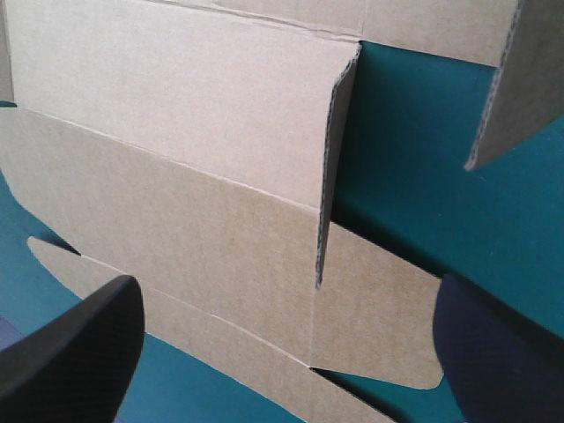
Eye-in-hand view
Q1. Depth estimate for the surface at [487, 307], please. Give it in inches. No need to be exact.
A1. 4 inches

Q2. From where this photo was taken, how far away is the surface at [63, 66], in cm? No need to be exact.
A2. 32 centimetres

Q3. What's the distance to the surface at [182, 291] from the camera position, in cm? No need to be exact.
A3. 41 centimetres

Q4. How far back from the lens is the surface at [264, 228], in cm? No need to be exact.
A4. 31 centimetres

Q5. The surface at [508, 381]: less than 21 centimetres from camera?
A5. yep

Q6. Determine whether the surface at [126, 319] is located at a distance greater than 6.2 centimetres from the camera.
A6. yep

